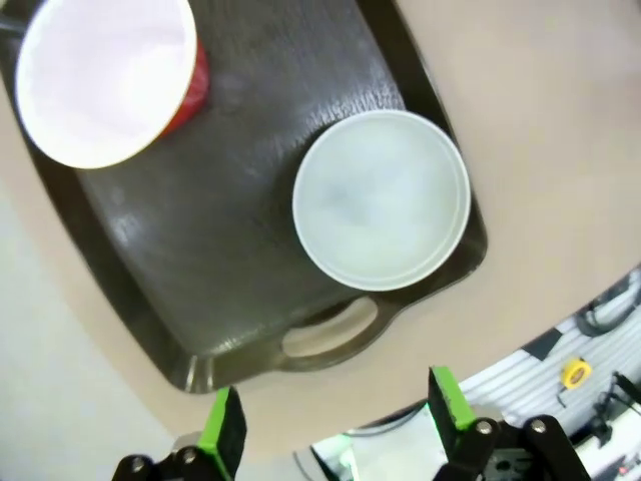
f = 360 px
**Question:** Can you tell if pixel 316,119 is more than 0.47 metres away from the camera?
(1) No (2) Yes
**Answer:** 1

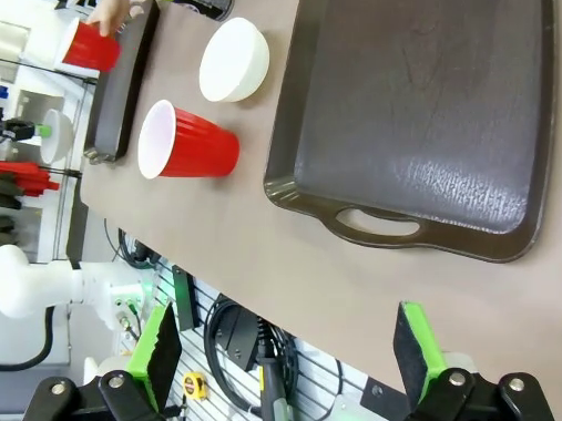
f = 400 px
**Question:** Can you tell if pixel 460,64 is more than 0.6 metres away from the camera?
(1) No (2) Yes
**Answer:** 1

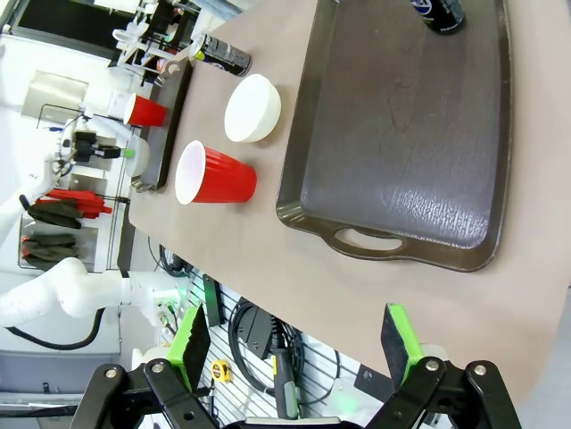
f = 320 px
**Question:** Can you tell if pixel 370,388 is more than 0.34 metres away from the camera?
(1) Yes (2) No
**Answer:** 1

